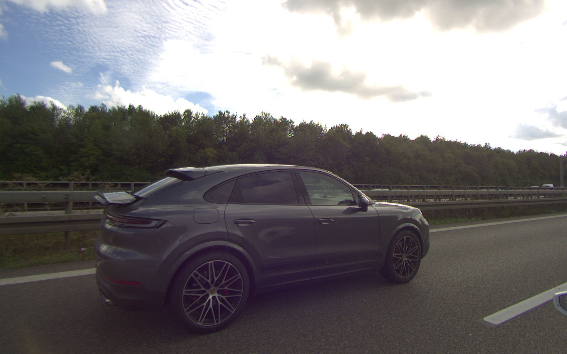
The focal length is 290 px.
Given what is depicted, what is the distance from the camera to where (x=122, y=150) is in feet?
167

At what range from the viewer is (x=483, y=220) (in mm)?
11045

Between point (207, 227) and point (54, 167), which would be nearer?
point (207, 227)

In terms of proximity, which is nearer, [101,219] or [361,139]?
[101,219]

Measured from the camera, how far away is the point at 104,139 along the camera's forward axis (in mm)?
55170

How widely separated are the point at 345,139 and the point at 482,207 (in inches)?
2533

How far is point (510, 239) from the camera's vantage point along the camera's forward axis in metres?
7.62

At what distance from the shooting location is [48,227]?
7.13ft

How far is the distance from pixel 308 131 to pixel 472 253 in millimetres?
70417

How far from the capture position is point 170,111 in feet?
223

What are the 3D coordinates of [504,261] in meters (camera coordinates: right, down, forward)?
(4.16, 1.50, 5.54)

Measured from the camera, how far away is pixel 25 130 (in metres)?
50.3

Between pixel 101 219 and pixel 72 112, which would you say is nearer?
pixel 101 219

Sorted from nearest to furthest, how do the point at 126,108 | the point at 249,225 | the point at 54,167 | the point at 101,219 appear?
the point at 101,219 → the point at 249,225 → the point at 54,167 → the point at 126,108

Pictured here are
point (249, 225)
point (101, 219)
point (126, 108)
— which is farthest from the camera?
point (126, 108)

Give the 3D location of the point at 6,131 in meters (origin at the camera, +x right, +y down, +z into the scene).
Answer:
(-47.81, -7.84, 49.82)

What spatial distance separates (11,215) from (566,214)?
1933 centimetres

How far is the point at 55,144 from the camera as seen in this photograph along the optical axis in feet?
165

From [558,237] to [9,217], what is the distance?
1134 cm

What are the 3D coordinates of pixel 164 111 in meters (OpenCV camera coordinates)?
(-28.38, -15.12, 68.10)

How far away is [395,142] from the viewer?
77454 millimetres

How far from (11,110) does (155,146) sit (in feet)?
89.5

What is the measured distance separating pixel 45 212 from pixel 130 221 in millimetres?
594
